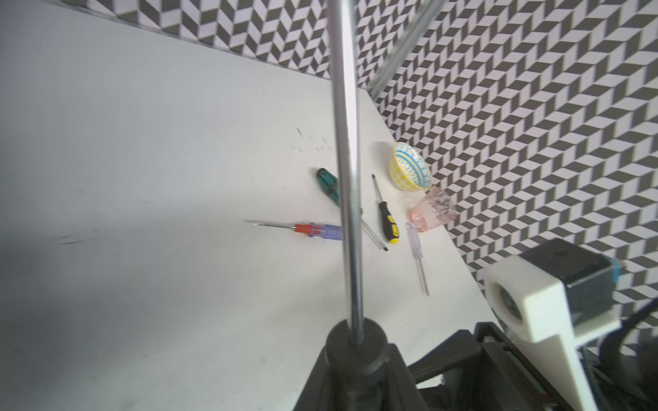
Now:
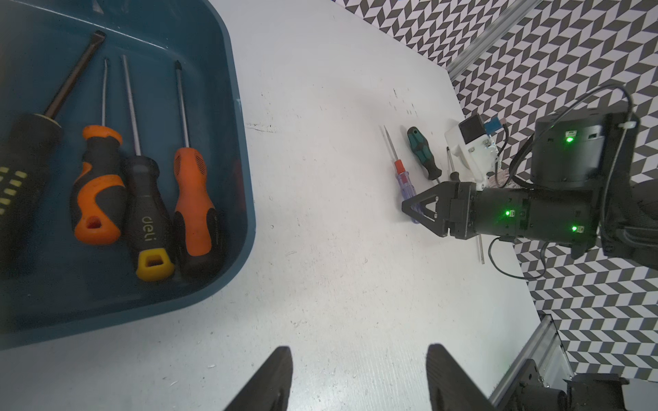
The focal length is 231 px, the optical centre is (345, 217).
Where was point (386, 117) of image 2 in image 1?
[288, 164]
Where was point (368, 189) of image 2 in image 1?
[264, 263]
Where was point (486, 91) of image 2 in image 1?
[404, 106]
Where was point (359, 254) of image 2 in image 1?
[253, 358]
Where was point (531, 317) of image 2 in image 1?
hidden
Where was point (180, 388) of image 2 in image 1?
out of view
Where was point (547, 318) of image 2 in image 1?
hidden
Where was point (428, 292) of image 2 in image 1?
hidden
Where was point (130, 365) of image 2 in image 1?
out of view
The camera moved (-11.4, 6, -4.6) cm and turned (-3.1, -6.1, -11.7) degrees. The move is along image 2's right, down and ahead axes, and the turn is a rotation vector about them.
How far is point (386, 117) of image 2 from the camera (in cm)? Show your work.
Match in image 1: (288, 164)
Lens distortion: small
Without the rotation = (288, 164) rotated by (3.1, 6.1, 11.7) degrees = (326, 144)
Disparity in x = 326 - 386 = -60 px
Pixels from centre = 326 - 345 = -19 px
Depth = (focal length · move right - pixels from centre · move ahead) / disparity = (231 · (-11.4) - (-19) · (-4.6)) / (-60) = (-2633.4 - 87.4) / (-60) = -2720.8 / (-60) = 45.3 cm
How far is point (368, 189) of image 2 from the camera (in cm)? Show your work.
Match in image 1: (264, 263)
Lens distortion: small
Without the rotation = (264, 263) rotated by (3.1, 6.1, 11.7) degrees = (285, 235)
Disparity in x = 285 - 368 = -83 px
Pixels from centre = 285 - 345 = -60 px
Depth = (focal length · move right - pixels from centre · move ahead) / disparity = (231 · (-11.4) - (-60) · (-4.6)) / (-83) = (-2633.4 - 276) / (-83) = -2909.4 / (-83) = 35.1 cm
